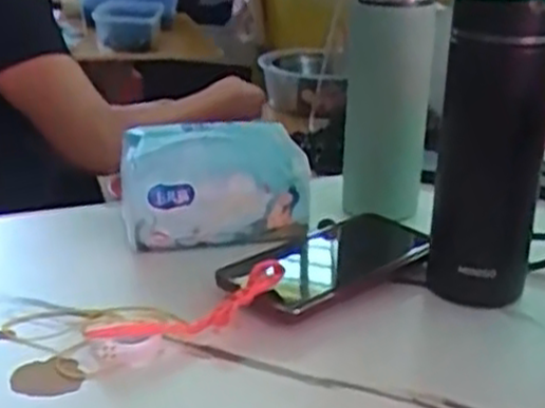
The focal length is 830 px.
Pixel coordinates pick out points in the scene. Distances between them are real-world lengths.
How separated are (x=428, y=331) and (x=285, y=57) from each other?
1.21 metres

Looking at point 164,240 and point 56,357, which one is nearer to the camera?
point 56,357

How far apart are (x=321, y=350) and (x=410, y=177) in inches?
9.59

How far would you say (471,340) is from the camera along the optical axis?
0.56 meters

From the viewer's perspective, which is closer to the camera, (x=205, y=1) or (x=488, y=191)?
(x=488, y=191)

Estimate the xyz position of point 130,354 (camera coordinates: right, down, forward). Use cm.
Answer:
(-8.6, 9.1, 49.9)

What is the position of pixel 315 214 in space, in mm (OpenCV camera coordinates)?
(35, 9, 675)

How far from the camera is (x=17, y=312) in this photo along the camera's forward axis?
21.51 inches

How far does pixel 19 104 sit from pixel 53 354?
727mm

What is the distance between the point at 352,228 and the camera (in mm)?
690

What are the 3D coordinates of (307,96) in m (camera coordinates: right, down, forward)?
(0.066, -0.202, 1.548)

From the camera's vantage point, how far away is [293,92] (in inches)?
60.54

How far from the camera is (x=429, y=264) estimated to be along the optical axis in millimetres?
604

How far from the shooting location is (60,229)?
69.3cm

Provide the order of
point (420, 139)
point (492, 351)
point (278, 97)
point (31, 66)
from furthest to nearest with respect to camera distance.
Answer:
point (278, 97)
point (31, 66)
point (420, 139)
point (492, 351)

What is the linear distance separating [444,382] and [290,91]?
1.05 m

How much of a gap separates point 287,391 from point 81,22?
7.531 ft

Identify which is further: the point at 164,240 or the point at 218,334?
the point at 164,240

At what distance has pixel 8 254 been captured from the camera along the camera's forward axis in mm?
673

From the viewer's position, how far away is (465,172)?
22.76 inches

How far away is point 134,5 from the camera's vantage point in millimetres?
2363

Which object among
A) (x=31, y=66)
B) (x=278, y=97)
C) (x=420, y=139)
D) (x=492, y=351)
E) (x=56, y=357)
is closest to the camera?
(x=56, y=357)

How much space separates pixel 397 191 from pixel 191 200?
0.20 m
